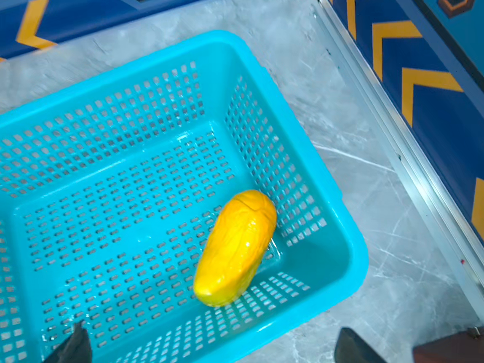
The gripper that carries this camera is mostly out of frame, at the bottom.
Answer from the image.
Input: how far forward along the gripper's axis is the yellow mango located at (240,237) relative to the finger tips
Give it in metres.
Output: 0.159 m.
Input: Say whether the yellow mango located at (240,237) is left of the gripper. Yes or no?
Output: No.
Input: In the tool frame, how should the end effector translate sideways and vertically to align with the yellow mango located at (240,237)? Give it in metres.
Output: Right: 0.024 m, down: 0.078 m.
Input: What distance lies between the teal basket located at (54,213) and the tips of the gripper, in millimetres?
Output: 313 mm.
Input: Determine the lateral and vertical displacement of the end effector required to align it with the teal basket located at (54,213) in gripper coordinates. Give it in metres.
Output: Left: 0.194 m, down: 0.096 m.
